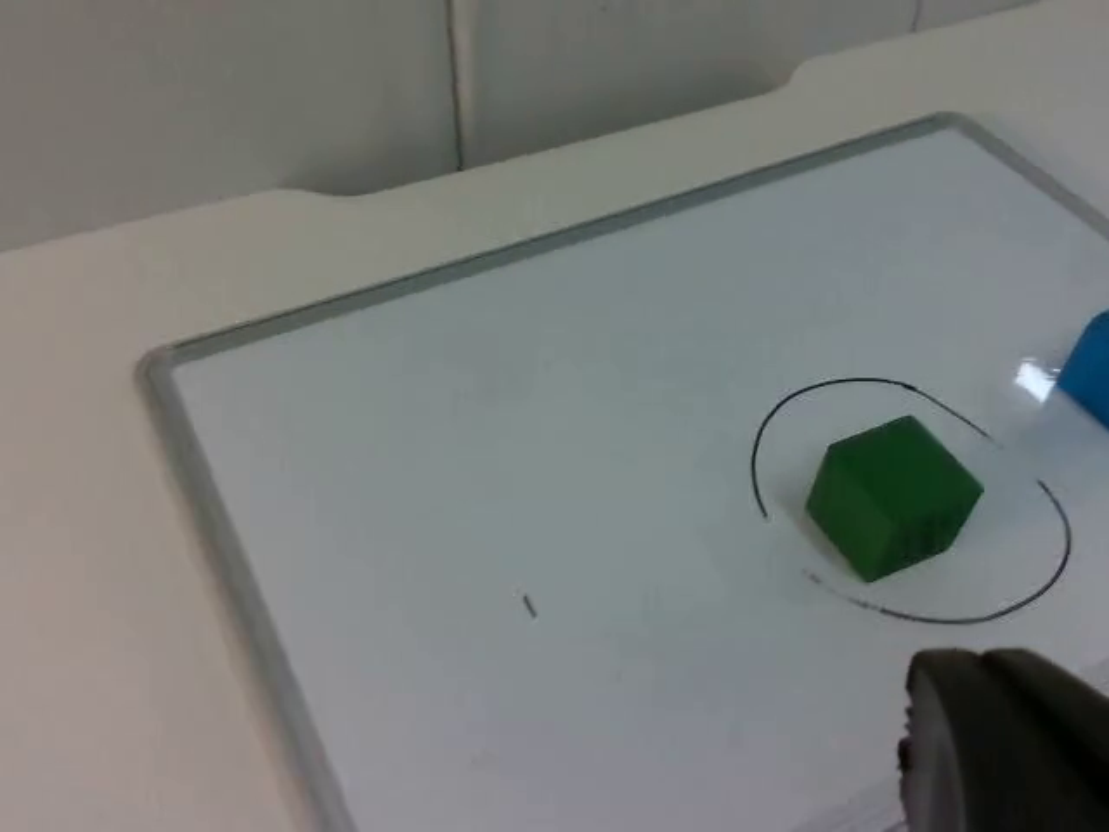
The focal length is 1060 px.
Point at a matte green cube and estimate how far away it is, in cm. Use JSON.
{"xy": [891, 498], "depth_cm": 46.7}
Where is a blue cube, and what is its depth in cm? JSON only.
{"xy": [1076, 380], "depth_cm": 57.4}
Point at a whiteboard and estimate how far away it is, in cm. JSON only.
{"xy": [517, 593], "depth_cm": 48.2}
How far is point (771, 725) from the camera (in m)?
0.44
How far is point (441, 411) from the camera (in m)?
0.56
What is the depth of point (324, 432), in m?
0.55
